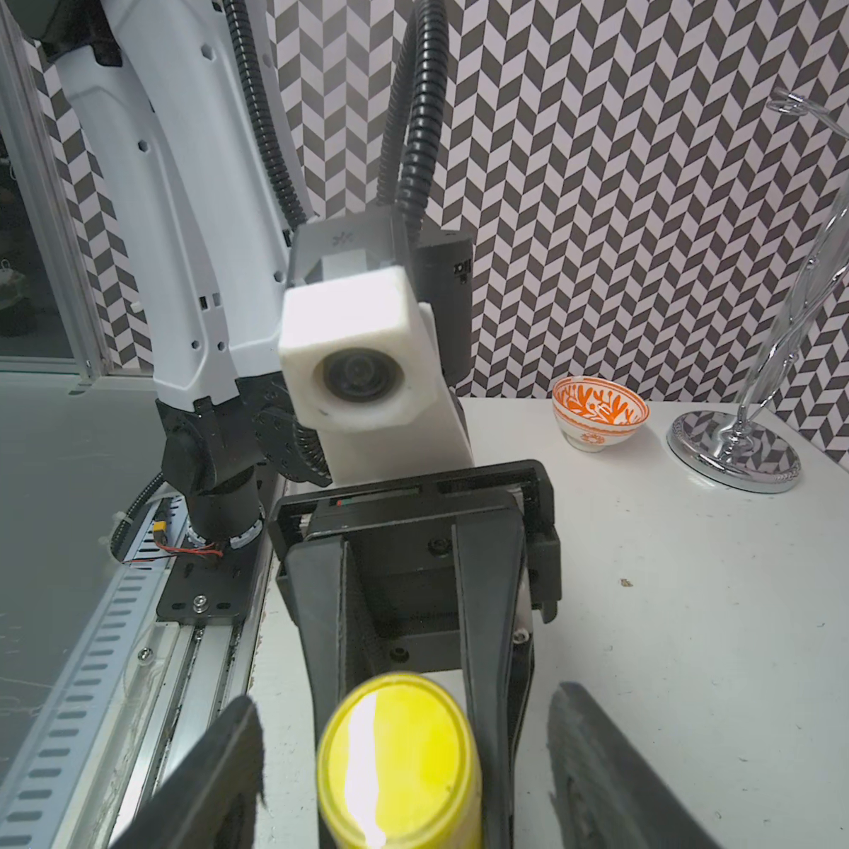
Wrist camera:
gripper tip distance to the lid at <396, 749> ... 0.6 cm
